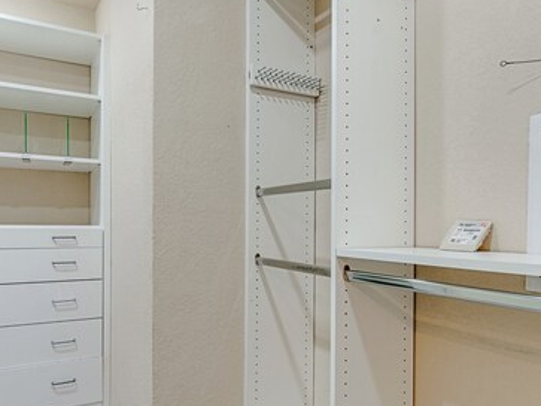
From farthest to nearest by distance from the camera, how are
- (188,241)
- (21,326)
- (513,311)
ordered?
(21,326)
(188,241)
(513,311)

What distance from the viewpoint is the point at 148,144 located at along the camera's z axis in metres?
1.50

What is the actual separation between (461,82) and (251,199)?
79 centimetres

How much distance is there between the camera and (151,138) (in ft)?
4.82

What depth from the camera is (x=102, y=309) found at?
2117 millimetres

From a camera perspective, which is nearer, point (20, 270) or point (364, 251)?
point (364, 251)

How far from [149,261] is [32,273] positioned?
90 centimetres

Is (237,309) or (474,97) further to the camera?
(237,309)

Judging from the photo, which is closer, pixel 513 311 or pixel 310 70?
pixel 513 311

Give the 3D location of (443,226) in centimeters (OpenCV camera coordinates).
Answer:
(46, 6, 115)

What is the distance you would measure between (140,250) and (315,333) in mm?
759

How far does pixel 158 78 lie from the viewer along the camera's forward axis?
4.84 feet

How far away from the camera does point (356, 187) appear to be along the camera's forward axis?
3.70ft

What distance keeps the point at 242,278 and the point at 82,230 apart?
1.00 meters

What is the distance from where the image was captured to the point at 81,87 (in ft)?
8.22

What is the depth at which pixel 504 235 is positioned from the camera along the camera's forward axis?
100 centimetres

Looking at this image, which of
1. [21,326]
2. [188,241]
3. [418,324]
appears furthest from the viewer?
[21,326]

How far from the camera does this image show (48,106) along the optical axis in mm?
2282

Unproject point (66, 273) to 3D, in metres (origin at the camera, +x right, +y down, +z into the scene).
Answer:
(-1.02, 0.36, 2.05)

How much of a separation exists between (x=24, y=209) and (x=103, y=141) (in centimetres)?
63

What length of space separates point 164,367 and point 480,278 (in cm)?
103

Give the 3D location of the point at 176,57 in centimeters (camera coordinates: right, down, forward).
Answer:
(-33, -51, 151)

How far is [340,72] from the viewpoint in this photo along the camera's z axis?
3.66 feet
